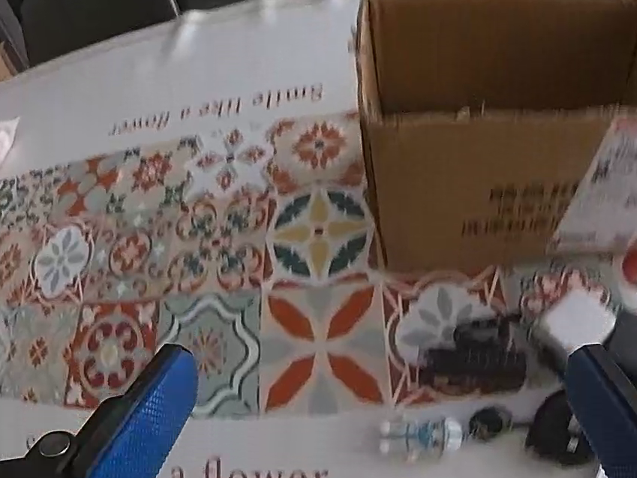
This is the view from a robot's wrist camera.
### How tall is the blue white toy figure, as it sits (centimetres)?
2.7 cm

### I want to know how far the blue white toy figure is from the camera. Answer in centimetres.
26.0 cm

